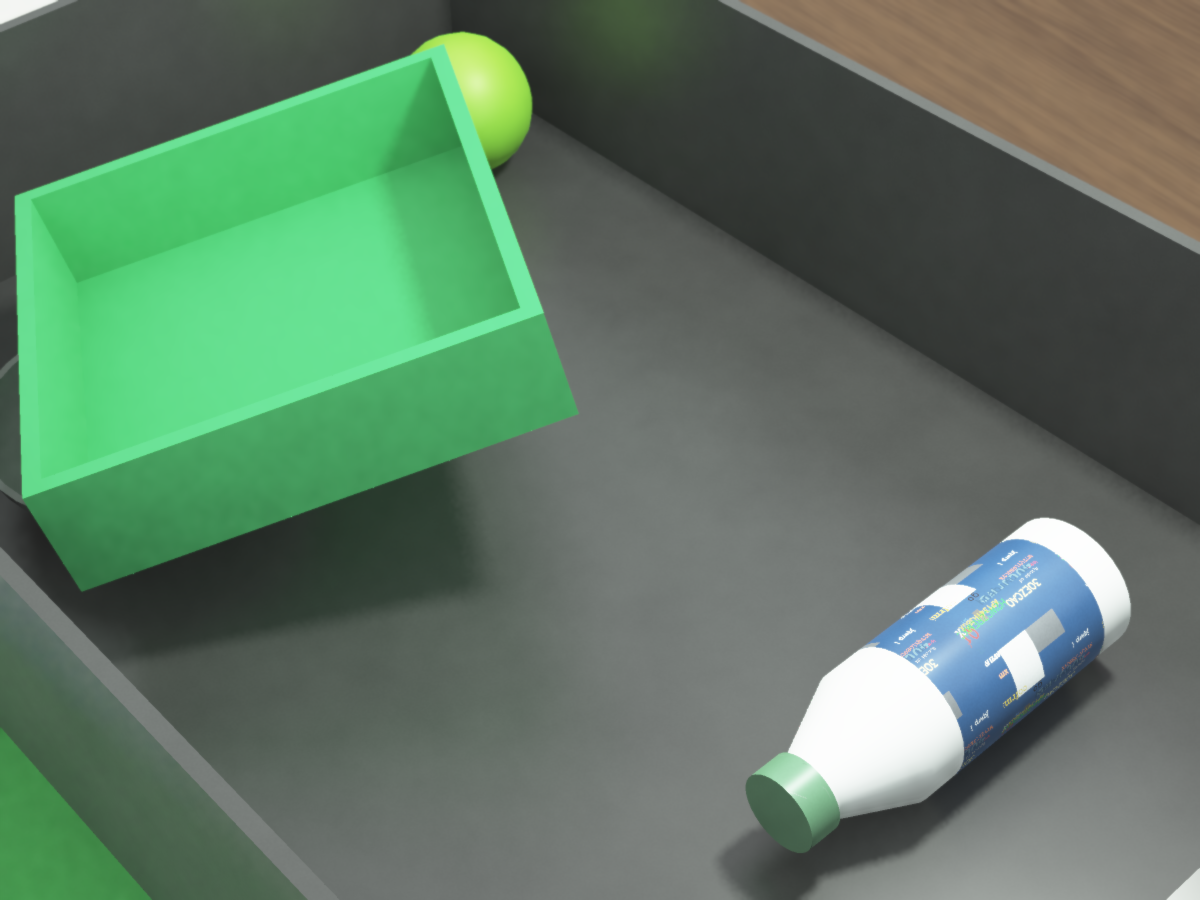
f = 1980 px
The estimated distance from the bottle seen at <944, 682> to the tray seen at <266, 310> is 12 in.
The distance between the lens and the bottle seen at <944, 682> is 26 in.
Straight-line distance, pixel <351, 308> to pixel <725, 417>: 6 in.
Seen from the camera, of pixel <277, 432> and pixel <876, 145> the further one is pixel <876, 145>.
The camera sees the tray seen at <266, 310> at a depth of 31 in.
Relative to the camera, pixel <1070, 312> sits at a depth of 30 in.
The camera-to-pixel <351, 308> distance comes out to 30 in.
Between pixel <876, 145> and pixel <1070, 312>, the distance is 4 in.
